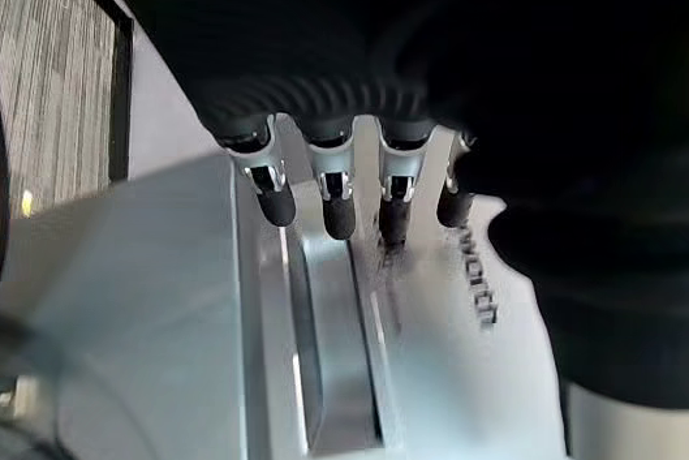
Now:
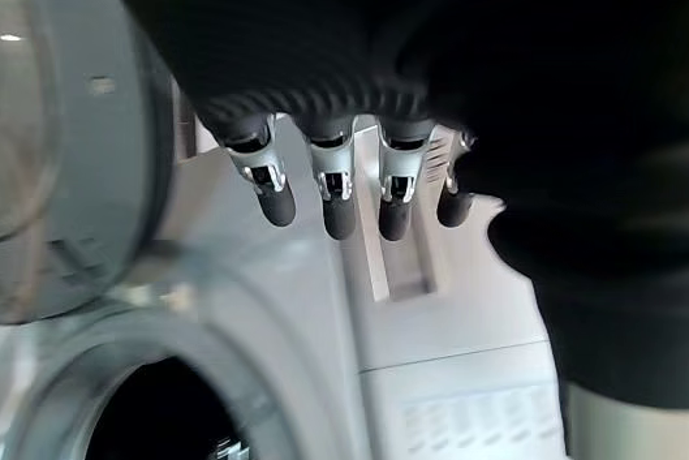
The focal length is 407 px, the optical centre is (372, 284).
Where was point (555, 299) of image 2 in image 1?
on the gripper
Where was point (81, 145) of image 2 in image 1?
out of view
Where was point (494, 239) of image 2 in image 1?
on the gripper
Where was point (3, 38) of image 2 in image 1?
out of view
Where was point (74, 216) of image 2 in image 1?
out of view
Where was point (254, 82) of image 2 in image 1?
on the gripper
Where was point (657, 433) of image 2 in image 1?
on the gripper
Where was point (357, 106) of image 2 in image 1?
on the gripper
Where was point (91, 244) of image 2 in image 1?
out of view
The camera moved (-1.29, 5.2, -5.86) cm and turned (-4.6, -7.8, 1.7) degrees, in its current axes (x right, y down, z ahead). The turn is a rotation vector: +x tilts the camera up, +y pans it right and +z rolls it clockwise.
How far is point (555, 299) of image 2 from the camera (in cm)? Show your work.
Match in image 1: it moves with the camera, so can't triangulate
Estimated depth ≈ 6.8 cm
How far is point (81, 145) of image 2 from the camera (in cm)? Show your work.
Match in image 1: out of view, so can't triangulate
Estimated depth ≈ 23.2 cm
